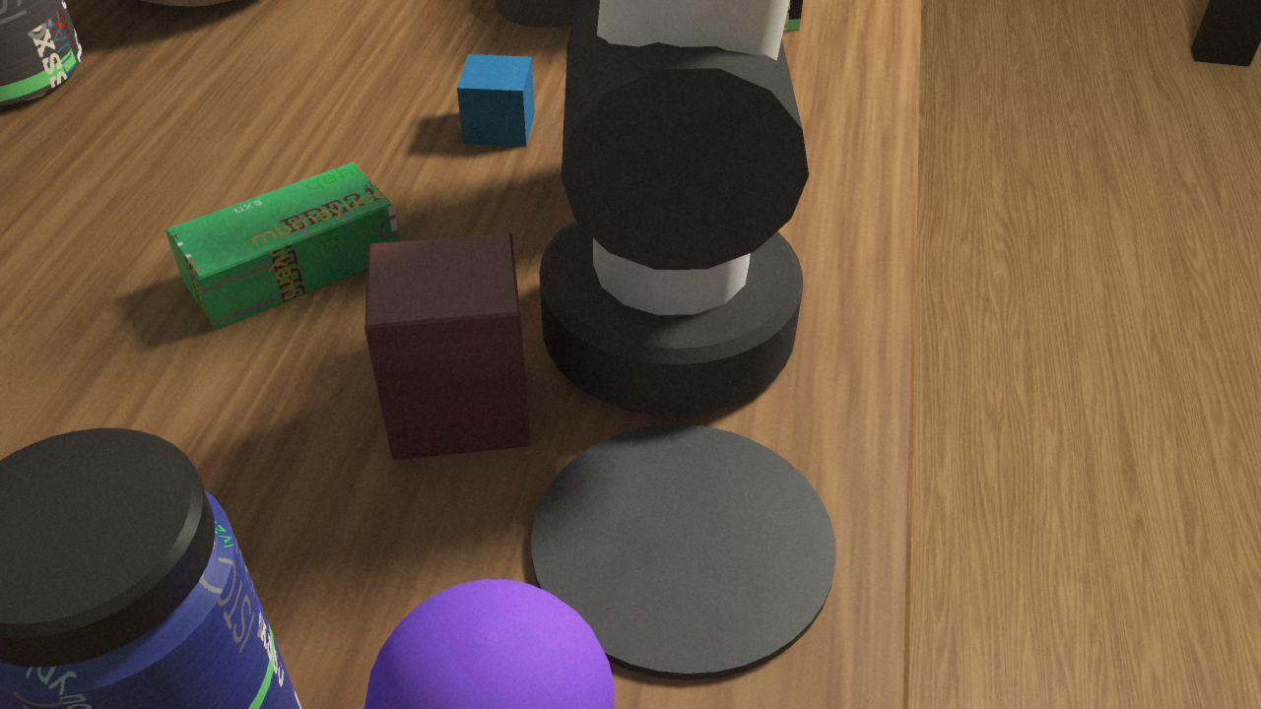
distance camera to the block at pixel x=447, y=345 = 14.6 inches
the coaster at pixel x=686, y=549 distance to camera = 14.8 inches
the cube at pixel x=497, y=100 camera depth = 21.0 inches
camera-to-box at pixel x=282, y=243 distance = 17.7 inches
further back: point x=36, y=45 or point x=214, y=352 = Point x=36, y=45
